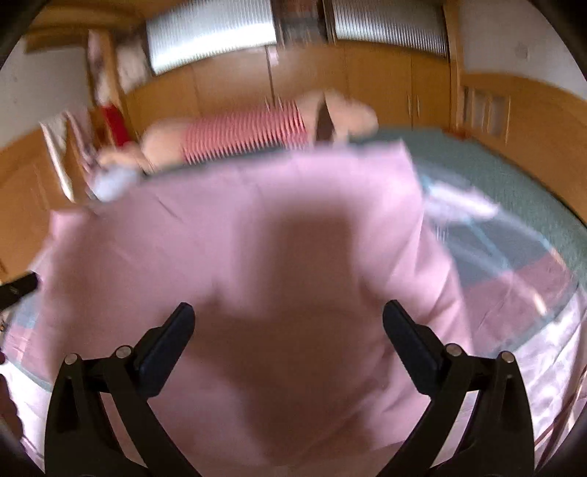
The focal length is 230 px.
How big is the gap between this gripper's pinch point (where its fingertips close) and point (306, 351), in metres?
0.035

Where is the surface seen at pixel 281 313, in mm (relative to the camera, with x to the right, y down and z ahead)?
(-6, 48, 143)

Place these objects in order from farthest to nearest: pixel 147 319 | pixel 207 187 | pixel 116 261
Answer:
pixel 207 187
pixel 116 261
pixel 147 319

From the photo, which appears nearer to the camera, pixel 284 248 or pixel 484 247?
pixel 284 248

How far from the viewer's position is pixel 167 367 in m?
0.070

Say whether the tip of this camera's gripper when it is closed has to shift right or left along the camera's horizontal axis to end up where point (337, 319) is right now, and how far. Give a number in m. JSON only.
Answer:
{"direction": "right", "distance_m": 0.030}

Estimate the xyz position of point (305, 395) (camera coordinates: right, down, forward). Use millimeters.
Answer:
(9, 95, 114)

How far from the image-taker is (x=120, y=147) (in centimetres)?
89.8

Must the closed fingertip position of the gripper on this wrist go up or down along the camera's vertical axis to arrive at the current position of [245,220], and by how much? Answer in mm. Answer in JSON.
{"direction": "up", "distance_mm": 52}

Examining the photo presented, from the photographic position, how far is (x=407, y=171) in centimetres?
22.0

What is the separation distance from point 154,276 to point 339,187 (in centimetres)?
18.1

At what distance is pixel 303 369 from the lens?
12.4 cm

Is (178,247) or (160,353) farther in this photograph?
(178,247)

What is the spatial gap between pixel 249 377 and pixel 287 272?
0.253 ft

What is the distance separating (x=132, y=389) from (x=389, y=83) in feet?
4.557

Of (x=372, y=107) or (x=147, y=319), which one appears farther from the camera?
(x=372, y=107)

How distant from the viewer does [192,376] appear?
0.118m

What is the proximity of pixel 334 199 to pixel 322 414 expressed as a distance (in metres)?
0.169

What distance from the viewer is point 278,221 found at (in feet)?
0.606

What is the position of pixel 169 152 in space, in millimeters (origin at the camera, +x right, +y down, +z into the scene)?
(-533, -385, 840)

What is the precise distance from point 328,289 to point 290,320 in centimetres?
3.4

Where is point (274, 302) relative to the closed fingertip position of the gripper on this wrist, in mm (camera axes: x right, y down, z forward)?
(-12, 6, 18)

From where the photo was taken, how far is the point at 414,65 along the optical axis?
84.6 centimetres

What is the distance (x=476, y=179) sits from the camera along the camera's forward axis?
0.534m

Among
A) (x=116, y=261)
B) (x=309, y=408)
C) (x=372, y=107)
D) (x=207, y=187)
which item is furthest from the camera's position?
(x=372, y=107)

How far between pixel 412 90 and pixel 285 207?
1.313 metres

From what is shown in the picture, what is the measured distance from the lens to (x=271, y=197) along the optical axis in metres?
0.204
